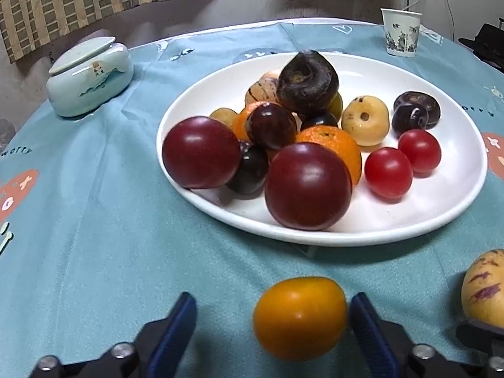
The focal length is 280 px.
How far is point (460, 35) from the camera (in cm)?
85.6
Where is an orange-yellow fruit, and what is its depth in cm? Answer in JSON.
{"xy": [299, 319], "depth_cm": 9.7}
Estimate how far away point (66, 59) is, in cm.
24.4
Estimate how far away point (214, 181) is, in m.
0.136
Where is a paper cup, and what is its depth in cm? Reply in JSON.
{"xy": [400, 31], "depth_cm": 33.4}
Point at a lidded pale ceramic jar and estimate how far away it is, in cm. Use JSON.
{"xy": [91, 72], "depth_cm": 25.5}
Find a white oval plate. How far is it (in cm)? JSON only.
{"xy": [453, 207], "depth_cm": 12.3}
